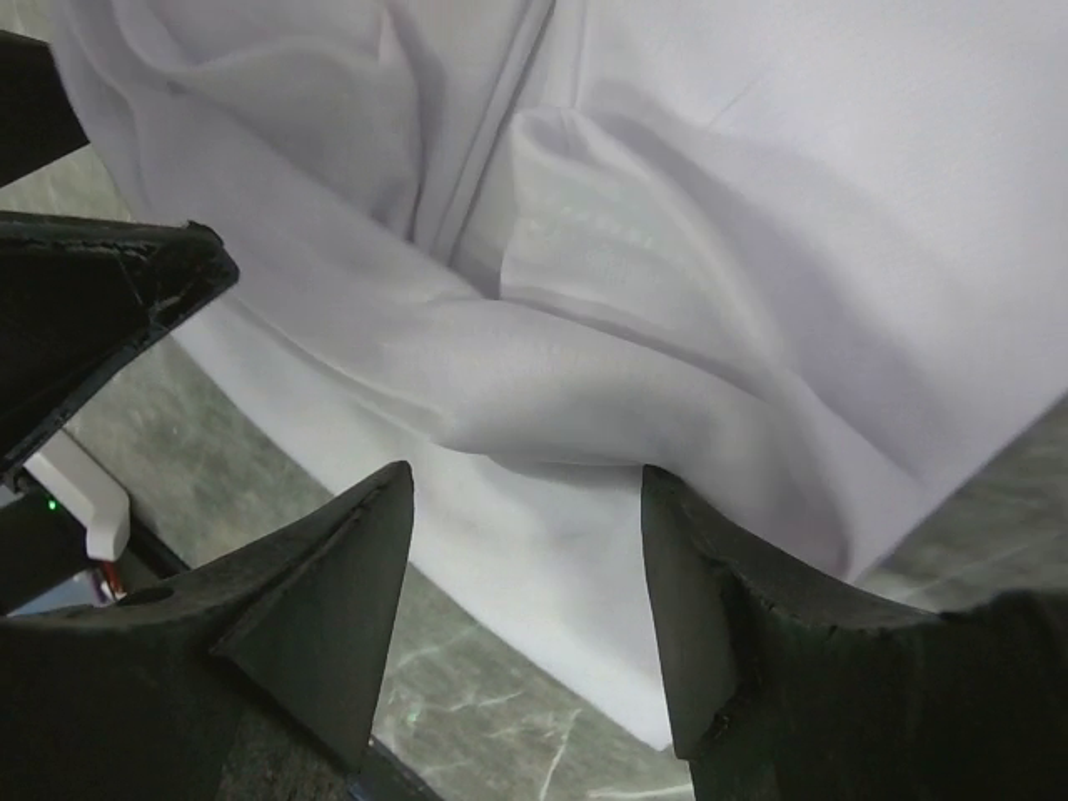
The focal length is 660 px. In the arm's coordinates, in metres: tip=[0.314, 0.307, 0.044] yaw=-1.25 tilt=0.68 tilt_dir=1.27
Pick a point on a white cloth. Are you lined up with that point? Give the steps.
White cloth: pixel (755, 254)
Going straight down, the gripper lands at: (534, 469)
Offset right in the image ≈ 0.037 m
Offset up in the image ≈ 0.051 m
Image right, in the arm's axes = (cos(yaw), sin(yaw)) = (cos(-1.25), sin(-1.25)) = (0.315, -0.949)
Image up, in the arm's axes = (-sin(yaw), cos(yaw)) = (0.949, 0.315)
Move = offset right * image right + offset up * image up = 0.037 * (0.315, -0.949) + 0.051 * (0.949, 0.315) = (0.060, -0.019) m
New position = tip + move = (0.314, 0.307) + (0.060, -0.019) = (0.374, 0.288) m
Length of the move = sqrt(0.060^2 + (-0.019)^2) = 0.063 m
Lined up (within 0.02 m)? 0.063 >= 0.02, so no
